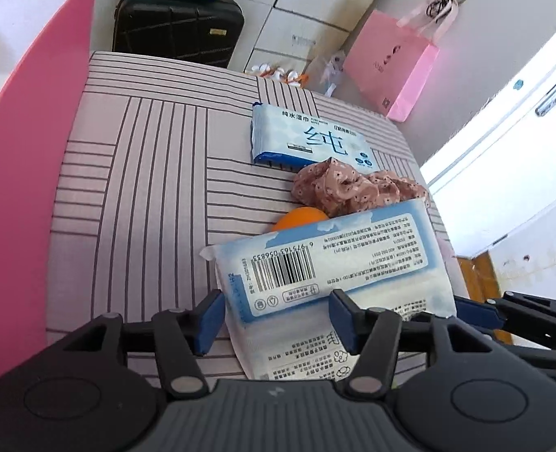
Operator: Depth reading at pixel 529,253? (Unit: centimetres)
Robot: about 117.1 cm
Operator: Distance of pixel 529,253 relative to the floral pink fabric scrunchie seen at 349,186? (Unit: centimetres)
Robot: about 159.8 cm
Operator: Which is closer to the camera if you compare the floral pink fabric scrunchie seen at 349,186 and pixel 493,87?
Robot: the floral pink fabric scrunchie seen at 349,186
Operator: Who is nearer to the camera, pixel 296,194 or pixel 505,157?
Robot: pixel 296,194
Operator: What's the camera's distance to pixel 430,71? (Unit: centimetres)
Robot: about 70.6 cm
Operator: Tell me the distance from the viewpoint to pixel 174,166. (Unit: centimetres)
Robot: about 21.1 cm
